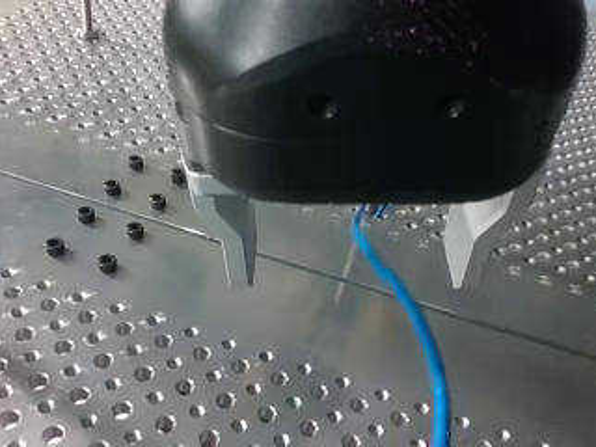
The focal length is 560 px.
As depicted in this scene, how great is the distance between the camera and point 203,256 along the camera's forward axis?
327 millimetres

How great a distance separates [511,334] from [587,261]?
4.14 inches

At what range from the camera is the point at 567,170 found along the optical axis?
0.472m

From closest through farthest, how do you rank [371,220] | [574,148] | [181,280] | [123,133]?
1. [181,280]
2. [371,220]
3. [123,133]
4. [574,148]

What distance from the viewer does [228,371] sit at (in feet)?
0.885

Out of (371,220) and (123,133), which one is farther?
(123,133)

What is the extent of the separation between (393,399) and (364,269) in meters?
0.089

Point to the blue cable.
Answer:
[419,325]

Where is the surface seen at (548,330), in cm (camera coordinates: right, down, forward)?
(14.5, 6.2, 32.6)

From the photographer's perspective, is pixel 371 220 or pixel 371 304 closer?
pixel 371 304

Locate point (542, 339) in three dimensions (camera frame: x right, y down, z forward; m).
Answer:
(0.140, 0.066, 0.320)

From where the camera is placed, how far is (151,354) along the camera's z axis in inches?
10.66

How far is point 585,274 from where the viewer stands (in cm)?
37.1

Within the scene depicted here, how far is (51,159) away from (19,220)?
0.061 meters

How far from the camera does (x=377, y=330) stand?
1.001 feet

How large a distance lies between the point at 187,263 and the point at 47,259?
73 millimetres

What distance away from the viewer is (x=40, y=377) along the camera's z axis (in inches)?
9.98

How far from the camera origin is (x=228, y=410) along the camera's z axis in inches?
10.01
